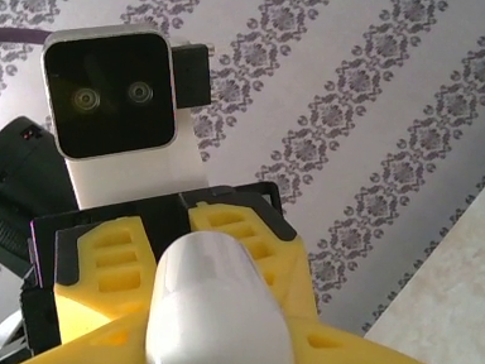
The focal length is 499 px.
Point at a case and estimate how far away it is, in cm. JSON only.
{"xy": [216, 334], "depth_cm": 6.5}
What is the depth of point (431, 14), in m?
0.678
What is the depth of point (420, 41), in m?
0.682
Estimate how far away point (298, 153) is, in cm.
69.3
